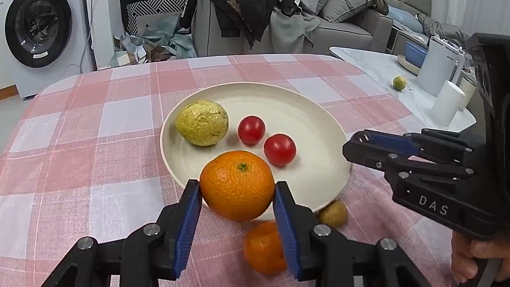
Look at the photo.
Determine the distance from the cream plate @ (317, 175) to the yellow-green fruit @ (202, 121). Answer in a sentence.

Going straight from the cream plate @ (317, 175) to the yellow-green fruit @ (202, 121) covers 15.2 centimetres.

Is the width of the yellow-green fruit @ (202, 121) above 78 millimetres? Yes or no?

No

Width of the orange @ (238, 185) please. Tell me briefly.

The breadth of the orange @ (238, 185) is about 3.9 centimetres.

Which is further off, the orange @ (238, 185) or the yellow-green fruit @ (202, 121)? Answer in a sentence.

Depth comparison of the orange @ (238, 185) and the yellow-green fruit @ (202, 121): the farther is the yellow-green fruit.

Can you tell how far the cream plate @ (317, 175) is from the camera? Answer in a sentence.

The range from the camera to the cream plate @ (317, 175) is 26.0 centimetres.

